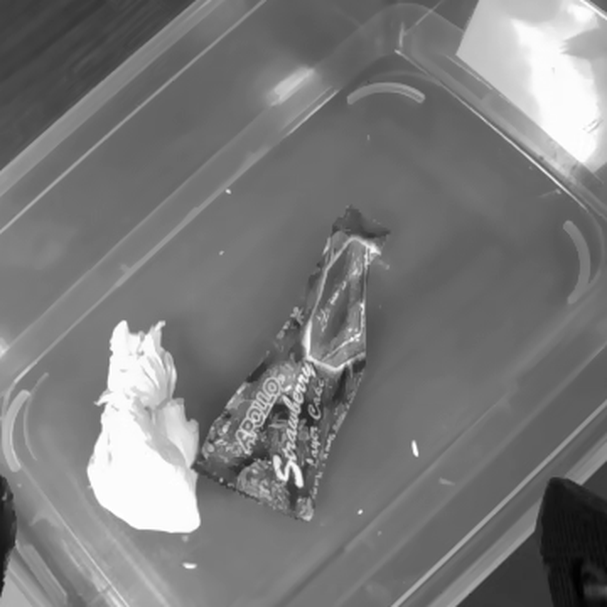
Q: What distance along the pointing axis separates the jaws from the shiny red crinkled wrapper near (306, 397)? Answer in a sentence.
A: To be level with the shiny red crinkled wrapper near (306, 397), the gripper must still advance 135 millimetres.
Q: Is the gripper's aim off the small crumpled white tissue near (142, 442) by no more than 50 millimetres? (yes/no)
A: No
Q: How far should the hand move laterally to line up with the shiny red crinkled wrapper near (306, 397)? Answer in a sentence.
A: The lateral offset of the shiny red crinkled wrapper near (306, 397) from the gripper fingertips is 13 millimetres right.
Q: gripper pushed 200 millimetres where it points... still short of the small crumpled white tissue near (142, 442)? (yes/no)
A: No
